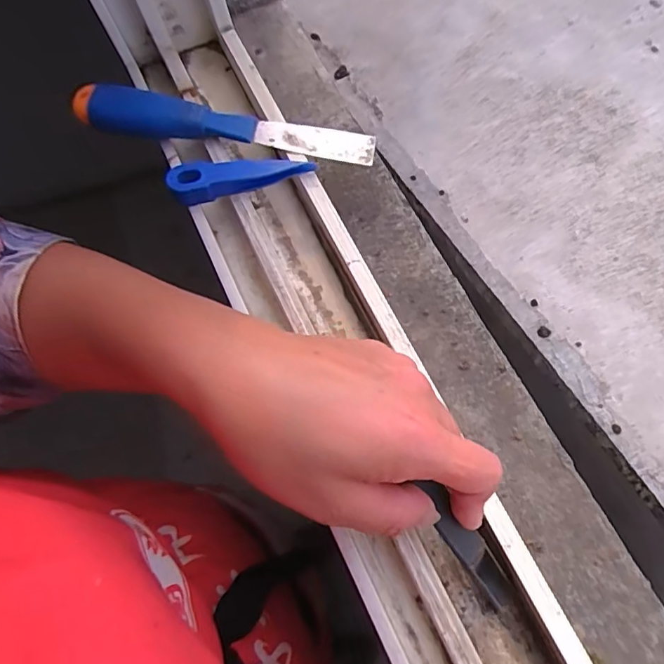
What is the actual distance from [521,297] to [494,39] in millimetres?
1194

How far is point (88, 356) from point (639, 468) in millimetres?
2200

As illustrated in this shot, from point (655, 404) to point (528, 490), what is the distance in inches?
83.04

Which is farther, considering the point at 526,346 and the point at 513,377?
the point at 526,346

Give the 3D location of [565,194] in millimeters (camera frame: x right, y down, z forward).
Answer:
(1058, -622, 2303)

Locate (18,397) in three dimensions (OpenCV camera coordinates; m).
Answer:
(-0.158, 0.034, 0.285)

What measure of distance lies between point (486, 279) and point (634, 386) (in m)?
0.756

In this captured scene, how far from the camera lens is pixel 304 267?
1.091ft

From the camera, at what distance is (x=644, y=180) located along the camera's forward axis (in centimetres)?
222.4

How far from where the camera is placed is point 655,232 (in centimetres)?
216.1

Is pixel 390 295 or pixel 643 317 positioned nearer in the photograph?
pixel 390 295

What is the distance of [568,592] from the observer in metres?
0.256

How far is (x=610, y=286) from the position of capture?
7.051 feet

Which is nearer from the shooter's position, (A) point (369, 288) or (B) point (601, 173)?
(A) point (369, 288)

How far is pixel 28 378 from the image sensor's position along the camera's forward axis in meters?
0.267

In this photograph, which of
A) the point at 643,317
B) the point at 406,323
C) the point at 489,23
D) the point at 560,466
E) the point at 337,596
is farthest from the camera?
the point at 489,23

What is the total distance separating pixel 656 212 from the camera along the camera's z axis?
7.139ft

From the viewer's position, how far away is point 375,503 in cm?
20.2

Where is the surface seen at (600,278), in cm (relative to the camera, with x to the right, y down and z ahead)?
(116.2, -23.1, 217.4)

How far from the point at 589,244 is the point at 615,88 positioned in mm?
746

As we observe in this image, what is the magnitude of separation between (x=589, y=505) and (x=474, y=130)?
2.500 m

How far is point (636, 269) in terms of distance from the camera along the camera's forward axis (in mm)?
2140

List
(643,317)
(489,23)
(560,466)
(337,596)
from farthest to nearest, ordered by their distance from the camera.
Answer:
(489,23) → (643,317) → (337,596) → (560,466)
